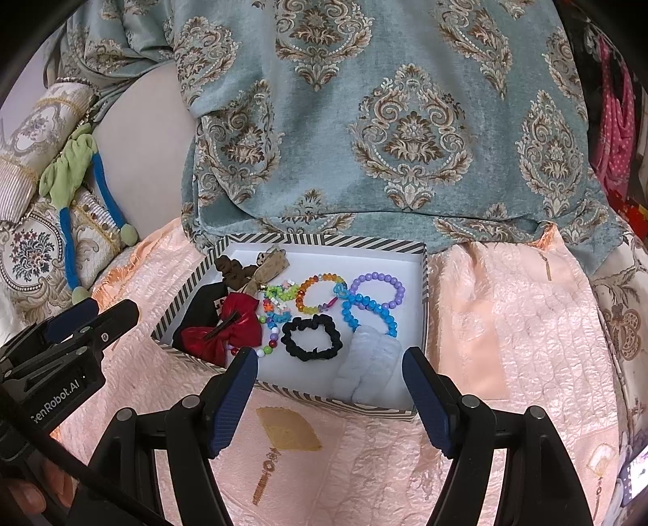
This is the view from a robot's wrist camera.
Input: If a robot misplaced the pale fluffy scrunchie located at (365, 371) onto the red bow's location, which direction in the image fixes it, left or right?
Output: right
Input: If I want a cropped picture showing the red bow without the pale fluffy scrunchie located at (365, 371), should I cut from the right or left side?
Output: right
